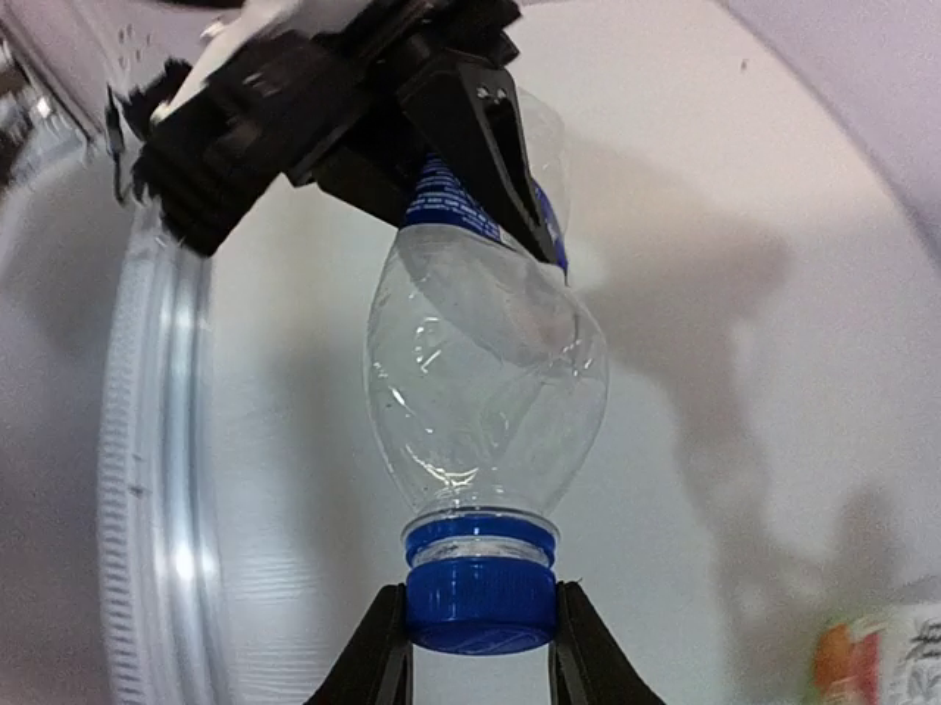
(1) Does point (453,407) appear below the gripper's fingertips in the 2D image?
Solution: No.
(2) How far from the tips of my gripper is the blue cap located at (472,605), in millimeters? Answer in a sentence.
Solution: Right now, the blue cap located at (472,605) is 17 millimeters from the gripper tips.
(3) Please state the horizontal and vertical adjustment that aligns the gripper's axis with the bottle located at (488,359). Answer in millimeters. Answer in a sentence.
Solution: To line the gripper up with the bottle located at (488,359) in its own frame, it should move 2 millimeters to the right and 39 millimeters up.
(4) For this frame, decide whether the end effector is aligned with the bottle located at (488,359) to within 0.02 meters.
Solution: No.
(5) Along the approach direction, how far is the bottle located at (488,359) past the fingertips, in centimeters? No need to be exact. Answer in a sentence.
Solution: The forward offset of the bottle located at (488,359) from the gripper's fingertips along the gripper's pointing direction is 4 centimeters.
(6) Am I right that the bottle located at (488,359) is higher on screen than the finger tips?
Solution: Yes.
